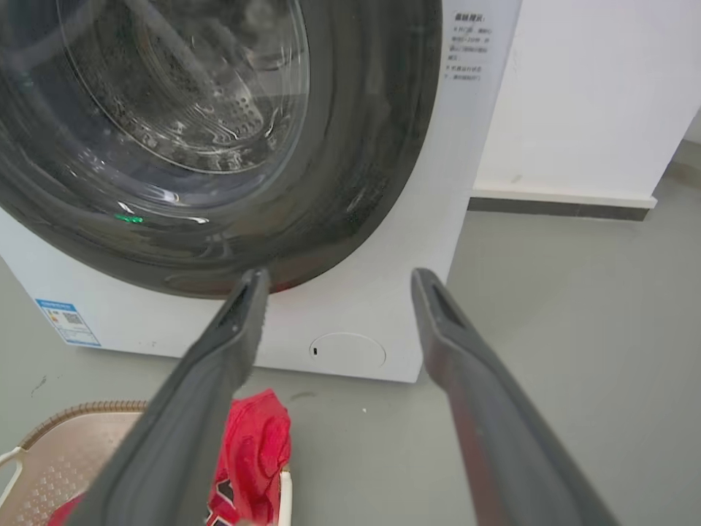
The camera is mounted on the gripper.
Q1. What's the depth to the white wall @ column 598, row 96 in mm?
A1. 821 millimetres.

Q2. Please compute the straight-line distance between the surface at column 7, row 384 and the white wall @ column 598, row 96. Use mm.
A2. 1298 millimetres.

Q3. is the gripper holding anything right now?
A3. No, the jaws are open with nothing between them.

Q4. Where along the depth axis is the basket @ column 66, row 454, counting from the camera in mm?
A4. 414 millimetres.

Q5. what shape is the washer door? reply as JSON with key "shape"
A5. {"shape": "round"}

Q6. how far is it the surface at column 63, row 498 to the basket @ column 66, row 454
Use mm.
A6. 56 millimetres.

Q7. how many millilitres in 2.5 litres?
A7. 2.5 litres is 2500 millilitres.

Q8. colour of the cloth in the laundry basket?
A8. mostly red

